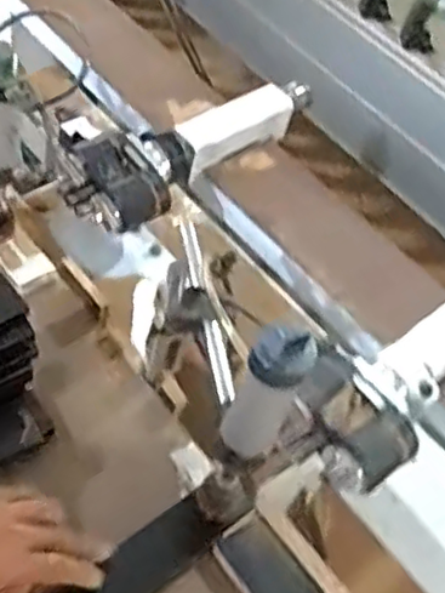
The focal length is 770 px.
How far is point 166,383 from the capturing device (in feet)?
2.78

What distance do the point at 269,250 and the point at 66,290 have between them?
0.32 meters

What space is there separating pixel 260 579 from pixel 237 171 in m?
0.59

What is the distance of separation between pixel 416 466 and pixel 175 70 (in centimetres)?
76.1

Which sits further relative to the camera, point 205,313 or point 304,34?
point 304,34

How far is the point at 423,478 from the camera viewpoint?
118.5 centimetres

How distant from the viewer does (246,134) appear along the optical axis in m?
1.15

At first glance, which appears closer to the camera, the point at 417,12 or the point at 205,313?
the point at 205,313

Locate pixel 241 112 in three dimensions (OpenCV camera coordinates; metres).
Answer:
(0.030, -0.279, 1.147)

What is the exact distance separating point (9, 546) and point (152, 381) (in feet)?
0.86

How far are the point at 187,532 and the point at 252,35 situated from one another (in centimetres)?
155.6

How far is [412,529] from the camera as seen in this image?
3.864 ft

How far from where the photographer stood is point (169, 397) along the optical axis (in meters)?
0.85

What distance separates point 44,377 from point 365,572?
3.594 ft

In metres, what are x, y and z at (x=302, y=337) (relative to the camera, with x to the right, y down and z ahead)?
(0.060, 0.030, 0.591)

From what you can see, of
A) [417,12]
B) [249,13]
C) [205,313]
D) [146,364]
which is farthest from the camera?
[249,13]

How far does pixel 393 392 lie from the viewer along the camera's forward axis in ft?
2.96

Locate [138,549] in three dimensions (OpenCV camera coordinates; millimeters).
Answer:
(-82, 243, 774)

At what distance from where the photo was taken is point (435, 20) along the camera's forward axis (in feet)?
4.56

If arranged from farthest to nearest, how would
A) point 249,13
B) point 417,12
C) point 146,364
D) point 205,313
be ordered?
point 249,13 → point 417,12 → point 146,364 → point 205,313

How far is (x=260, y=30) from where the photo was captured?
2.01 metres

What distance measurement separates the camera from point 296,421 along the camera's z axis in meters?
0.87
